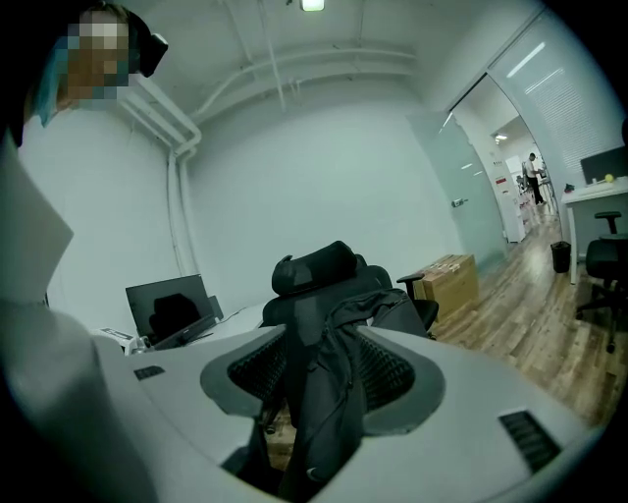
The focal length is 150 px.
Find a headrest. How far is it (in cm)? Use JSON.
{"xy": [332, 264], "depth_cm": 61.3}
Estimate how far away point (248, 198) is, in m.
1.615
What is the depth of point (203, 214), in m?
1.599
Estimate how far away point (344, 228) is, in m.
1.627
